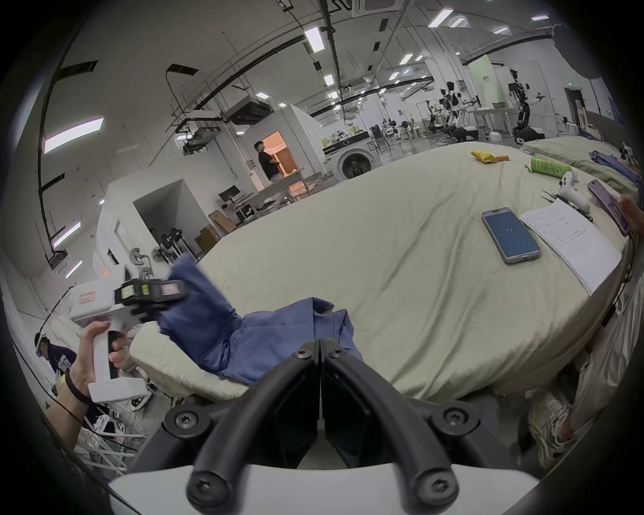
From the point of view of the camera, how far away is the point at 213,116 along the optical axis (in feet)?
12.846

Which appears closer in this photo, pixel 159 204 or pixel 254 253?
pixel 254 253

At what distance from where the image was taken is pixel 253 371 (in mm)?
255

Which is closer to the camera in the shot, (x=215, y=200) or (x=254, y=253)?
(x=254, y=253)

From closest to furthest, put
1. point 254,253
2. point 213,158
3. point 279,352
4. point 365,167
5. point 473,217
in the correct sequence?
point 279,352 → point 473,217 → point 254,253 → point 365,167 → point 213,158

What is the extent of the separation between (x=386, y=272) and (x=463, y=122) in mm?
5389

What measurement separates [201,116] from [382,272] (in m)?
5.896

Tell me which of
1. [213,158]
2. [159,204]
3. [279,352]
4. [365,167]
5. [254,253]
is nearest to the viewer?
[279,352]

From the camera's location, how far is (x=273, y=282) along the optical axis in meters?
0.475

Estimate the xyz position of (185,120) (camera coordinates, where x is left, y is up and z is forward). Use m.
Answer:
(3.662, 3.683, 3.353)

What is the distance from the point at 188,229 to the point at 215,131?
355.0cm

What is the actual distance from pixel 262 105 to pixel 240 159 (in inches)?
83.70

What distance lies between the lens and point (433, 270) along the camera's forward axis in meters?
0.273

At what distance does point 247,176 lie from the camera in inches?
247.12

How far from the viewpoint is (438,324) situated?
202 millimetres

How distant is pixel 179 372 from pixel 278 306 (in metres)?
0.311

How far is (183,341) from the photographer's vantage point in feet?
0.852

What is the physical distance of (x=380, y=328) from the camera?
24.2cm

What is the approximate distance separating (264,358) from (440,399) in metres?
0.255

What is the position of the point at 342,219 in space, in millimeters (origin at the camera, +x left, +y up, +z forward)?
(-68, 124, 605)

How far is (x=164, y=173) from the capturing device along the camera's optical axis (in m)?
3.895

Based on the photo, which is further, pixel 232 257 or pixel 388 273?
pixel 232 257

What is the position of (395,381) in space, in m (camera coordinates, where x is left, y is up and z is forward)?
(-0.081, -0.138, 0.174)
